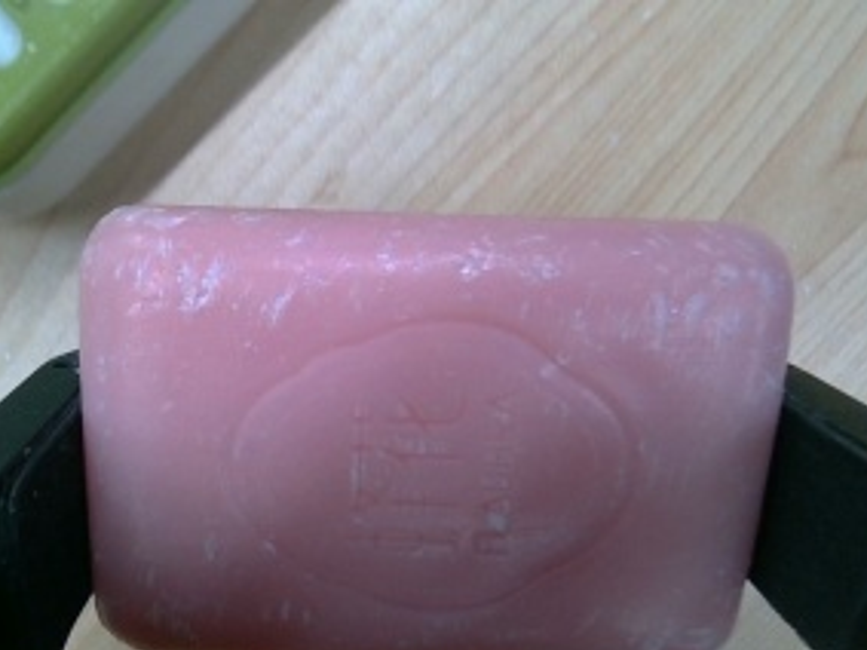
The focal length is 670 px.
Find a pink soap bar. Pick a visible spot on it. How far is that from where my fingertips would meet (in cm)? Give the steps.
Where the fingertips would meet: at (393, 412), depth ≈ 11.4 cm
Pink soap bar: at (433, 412), depth ≈ 6.8 cm
Ahead = object depth - fingertip depth = 6.8 - 11.4 = -4.6 cm
Right of the fingertips ≈ 0.0 cm
Down from the fingertips ≈ -0.3 cm
Distance = √(ahead² + right² + down²) = √((-4.6)² + 0.0² + (-0.3)²) = 4.6 cm
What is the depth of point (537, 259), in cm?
6.6
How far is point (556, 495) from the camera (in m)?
0.071
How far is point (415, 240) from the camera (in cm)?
6.7
